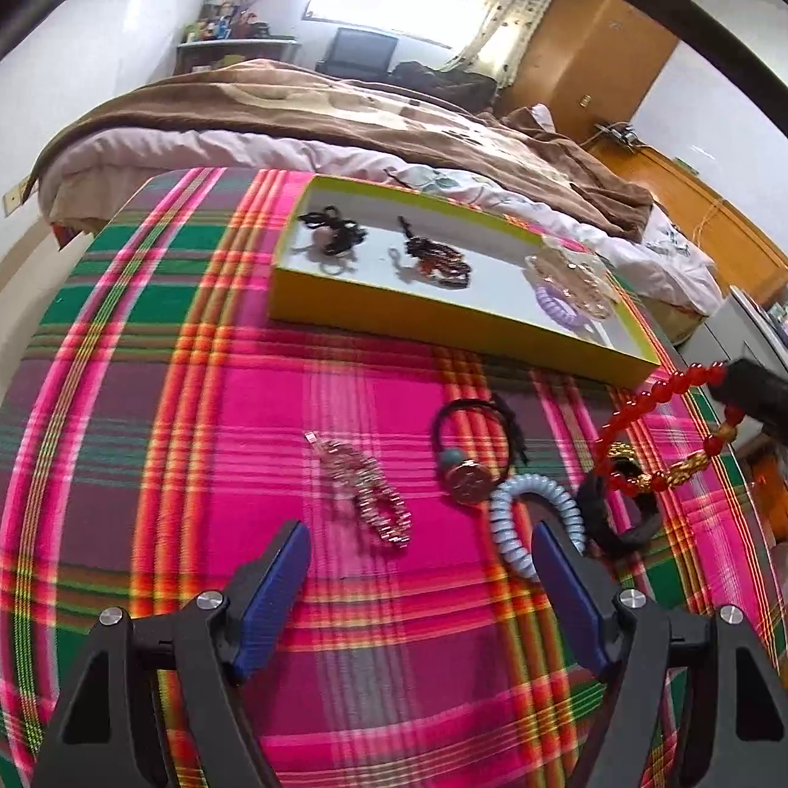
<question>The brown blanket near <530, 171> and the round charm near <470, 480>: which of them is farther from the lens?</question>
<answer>The farther one is the brown blanket.</answer>
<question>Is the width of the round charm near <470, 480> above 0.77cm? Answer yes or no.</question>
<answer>yes</answer>
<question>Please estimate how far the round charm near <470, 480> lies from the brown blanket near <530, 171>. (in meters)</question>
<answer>Roughly 1.12m.</answer>
